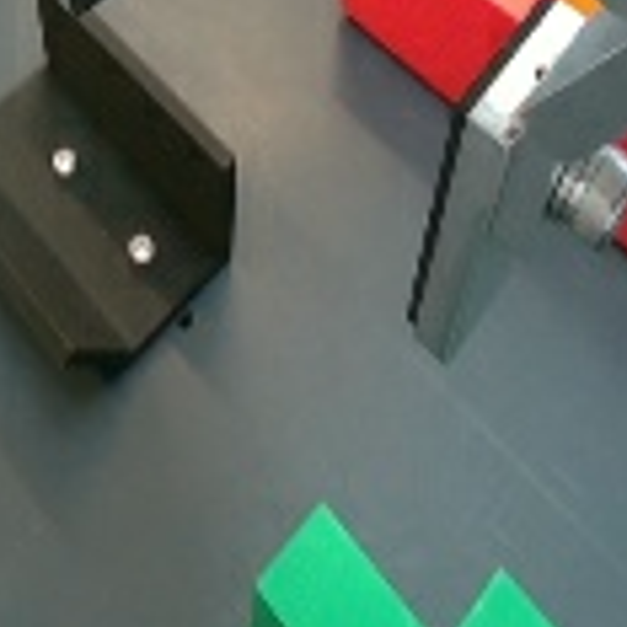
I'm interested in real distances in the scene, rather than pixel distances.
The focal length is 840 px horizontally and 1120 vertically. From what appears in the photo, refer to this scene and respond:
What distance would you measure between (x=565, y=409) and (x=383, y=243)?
3.53 inches

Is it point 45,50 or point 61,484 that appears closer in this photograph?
point 61,484

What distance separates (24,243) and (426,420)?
169 mm

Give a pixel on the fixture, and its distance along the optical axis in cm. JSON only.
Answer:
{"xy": [72, 206], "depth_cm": 35.4}

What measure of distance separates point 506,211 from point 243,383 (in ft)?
0.755

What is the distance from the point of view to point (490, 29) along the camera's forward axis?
369 millimetres

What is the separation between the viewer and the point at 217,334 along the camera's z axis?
34.2 cm

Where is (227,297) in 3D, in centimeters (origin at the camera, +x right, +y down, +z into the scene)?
(-3.6, -0.5, 35.0)

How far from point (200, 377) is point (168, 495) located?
4.0 centimetres

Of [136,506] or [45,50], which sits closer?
[136,506]

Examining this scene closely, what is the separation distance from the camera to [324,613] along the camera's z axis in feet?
0.834

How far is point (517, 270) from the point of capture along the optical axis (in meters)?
0.371

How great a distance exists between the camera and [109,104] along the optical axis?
1.168ft

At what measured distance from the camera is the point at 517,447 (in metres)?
0.335

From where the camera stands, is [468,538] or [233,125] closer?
[468,538]

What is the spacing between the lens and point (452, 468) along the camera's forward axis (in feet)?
1.079

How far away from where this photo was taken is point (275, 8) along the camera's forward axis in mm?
425

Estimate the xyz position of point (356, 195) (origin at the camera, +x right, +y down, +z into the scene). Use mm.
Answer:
(18, -40, 379)
